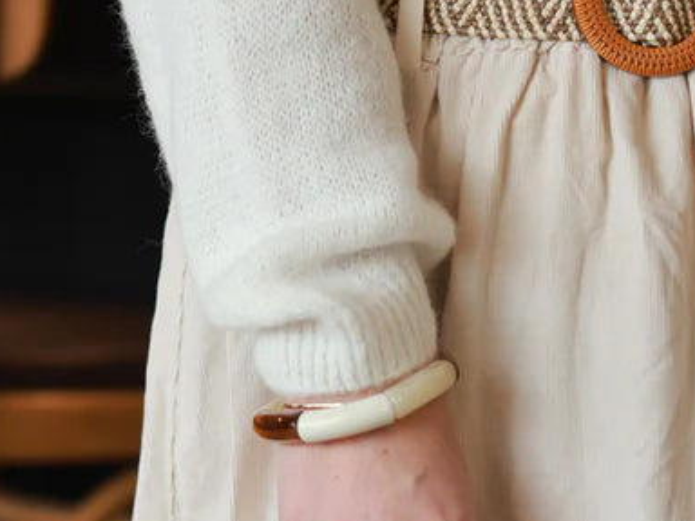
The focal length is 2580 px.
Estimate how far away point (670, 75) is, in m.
0.994
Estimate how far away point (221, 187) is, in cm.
94.0
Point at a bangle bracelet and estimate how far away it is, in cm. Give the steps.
Pixel: (353, 407)
Edges: (256, 433), (456, 380)
Size in the image = √((456 − 256)² + (433 − 380)²) = 207 px
Actual size ≈ 7.5 cm
Distance = focal length × actual size ÷ size in the image = 2580 × 7.5 ÷ 207 = 93.5 cm
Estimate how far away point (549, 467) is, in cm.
98.9
